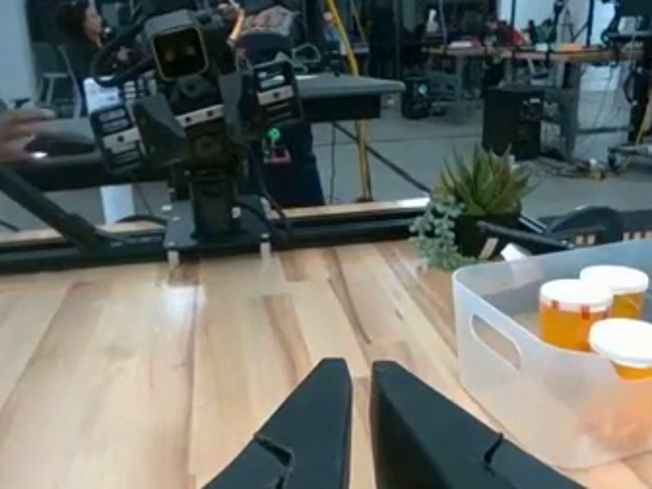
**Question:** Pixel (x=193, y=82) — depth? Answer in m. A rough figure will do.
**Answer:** roughly 0.55 m

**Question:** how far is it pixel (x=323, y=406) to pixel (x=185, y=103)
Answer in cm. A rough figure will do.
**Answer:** roughly 51 cm

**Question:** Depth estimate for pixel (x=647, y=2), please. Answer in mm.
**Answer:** roughly 3658 mm

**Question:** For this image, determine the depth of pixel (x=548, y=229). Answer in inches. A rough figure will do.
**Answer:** roughly 26 in

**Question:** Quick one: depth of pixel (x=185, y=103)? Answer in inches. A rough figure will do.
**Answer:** roughly 22 in

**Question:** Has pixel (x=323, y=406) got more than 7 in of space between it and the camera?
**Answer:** no

